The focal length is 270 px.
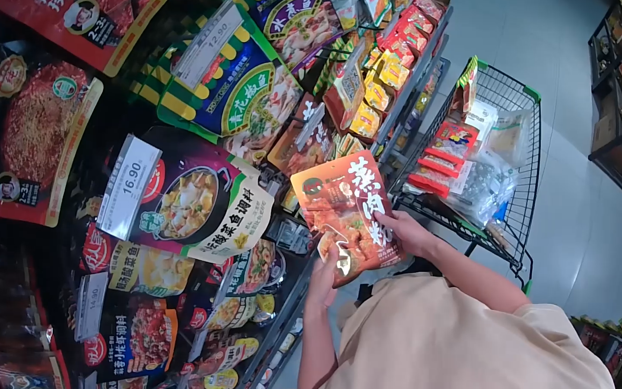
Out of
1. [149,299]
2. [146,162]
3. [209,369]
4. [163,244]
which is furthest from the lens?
[209,369]

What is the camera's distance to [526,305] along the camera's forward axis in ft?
1.005

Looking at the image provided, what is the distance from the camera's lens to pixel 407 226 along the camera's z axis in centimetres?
52.1

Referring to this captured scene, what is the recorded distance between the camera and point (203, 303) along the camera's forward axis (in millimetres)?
583

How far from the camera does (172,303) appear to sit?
0.576 meters

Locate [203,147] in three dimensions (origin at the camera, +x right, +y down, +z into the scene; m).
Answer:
(-0.152, -0.067, 0.351)

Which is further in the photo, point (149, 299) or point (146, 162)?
point (149, 299)

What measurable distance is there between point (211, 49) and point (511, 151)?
42.01 inches

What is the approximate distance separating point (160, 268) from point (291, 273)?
1.824 ft

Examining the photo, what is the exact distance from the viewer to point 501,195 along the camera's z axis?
0.807 m

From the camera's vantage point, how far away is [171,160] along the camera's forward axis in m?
0.317

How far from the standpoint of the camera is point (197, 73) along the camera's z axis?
24.2 cm

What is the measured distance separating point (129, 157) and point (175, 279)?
1.152 ft

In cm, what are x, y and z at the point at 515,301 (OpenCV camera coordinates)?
(34.7, 17.7, 32.5)

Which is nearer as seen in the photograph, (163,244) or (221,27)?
(221,27)

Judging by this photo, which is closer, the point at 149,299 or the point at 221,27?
the point at 221,27

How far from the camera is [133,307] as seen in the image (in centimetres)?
41.9

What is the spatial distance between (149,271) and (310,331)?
1.138 feet

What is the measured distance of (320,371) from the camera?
1.487ft

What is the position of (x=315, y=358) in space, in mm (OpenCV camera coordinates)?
(4, 333, 471)

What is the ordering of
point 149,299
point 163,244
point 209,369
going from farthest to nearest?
point 209,369 > point 149,299 > point 163,244

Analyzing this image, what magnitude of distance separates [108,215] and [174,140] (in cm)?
13.3

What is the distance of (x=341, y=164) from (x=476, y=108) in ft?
2.853
